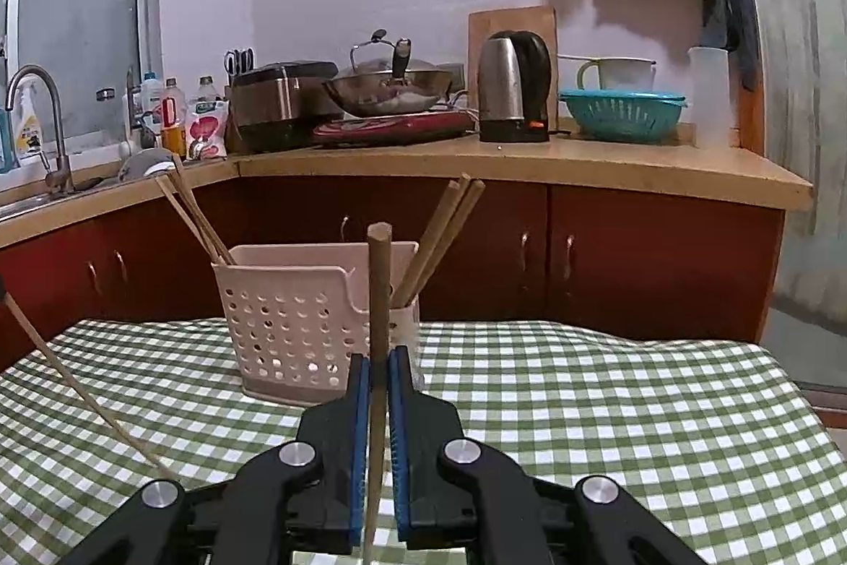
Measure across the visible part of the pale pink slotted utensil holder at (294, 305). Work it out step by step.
Physical size: about 15.6 cm
Edge pixels: (290, 244), (293, 403)
Apparent size = sqrt((293 - 290)^2 + (403 - 244)^2) = 159 px
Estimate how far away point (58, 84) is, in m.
1.176
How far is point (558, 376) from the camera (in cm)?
41.1
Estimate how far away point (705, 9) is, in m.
0.714
